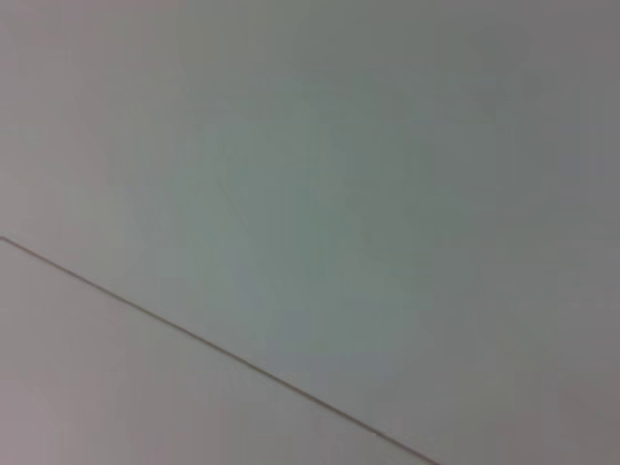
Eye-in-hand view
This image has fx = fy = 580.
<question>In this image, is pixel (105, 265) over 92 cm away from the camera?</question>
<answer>No</answer>
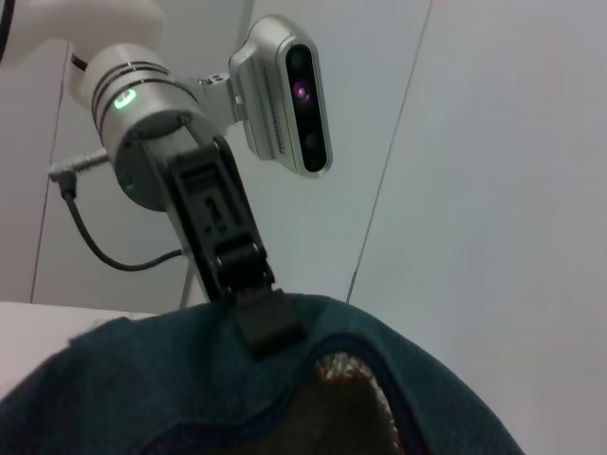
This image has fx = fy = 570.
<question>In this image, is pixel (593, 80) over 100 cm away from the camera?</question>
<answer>No</answer>
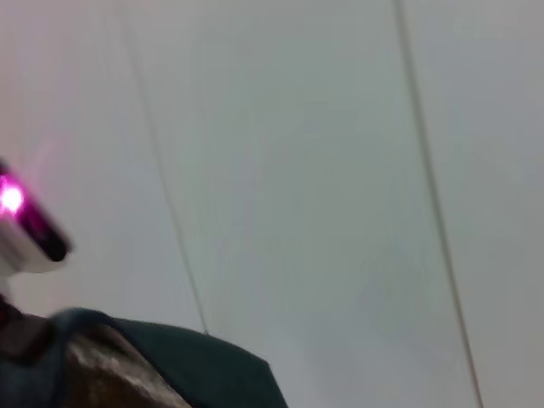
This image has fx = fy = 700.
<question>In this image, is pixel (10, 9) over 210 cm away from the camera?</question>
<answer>No</answer>
